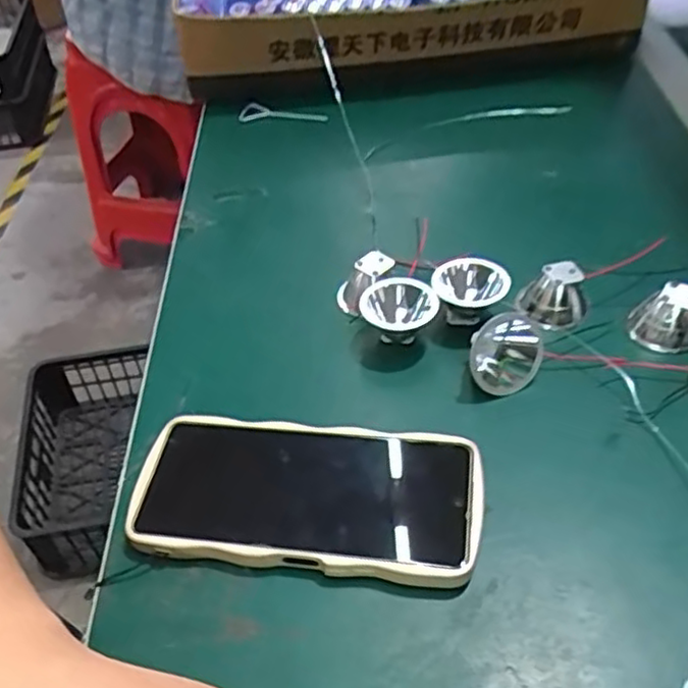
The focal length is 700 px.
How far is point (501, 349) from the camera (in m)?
0.37
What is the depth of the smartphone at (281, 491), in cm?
34.8
